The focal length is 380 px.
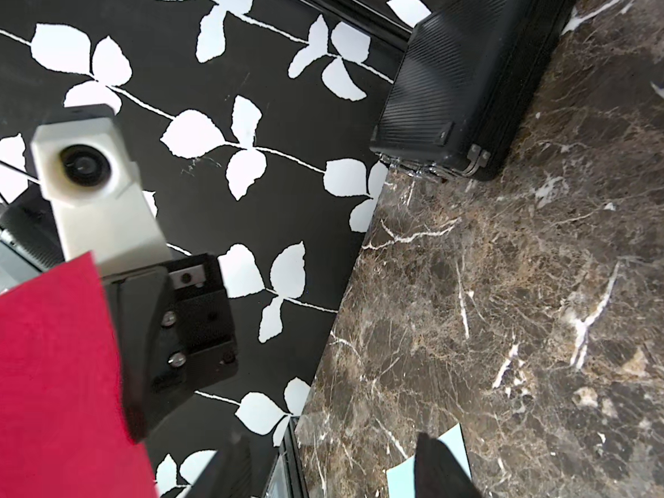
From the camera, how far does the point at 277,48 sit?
0.683 m

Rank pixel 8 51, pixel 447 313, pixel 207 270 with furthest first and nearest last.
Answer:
pixel 8 51, pixel 447 313, pixel 207 270

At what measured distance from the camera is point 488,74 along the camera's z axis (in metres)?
0.367

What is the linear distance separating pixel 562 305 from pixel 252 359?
0.599m

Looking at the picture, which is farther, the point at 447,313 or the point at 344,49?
the point at 344,49

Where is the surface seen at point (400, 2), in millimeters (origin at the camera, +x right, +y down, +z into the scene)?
(115, -387, 629)

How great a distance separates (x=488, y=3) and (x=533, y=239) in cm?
24.1

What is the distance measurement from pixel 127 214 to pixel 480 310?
1.010 ft

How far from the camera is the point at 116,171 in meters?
0.170

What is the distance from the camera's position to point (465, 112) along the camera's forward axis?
0.376 m

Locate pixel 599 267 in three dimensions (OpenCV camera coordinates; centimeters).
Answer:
(18.4, 1.1, 26.5)

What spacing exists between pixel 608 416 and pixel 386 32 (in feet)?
2.194

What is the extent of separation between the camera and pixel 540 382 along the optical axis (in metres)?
0.281

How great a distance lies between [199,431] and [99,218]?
69.5 centimetres

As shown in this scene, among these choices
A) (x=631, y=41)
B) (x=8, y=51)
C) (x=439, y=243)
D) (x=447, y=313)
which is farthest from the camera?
(x=8, y=51)

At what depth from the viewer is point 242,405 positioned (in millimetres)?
766

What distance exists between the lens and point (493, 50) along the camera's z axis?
14.35 inches

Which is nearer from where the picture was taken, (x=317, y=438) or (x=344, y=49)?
(x=317, y=438)

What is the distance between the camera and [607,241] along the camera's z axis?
10.42 inches

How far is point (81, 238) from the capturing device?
169mm

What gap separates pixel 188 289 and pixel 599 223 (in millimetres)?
281

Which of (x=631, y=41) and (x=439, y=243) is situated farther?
(x=439, y=243)

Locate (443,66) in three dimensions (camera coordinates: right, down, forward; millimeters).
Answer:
(136, -209, 462)
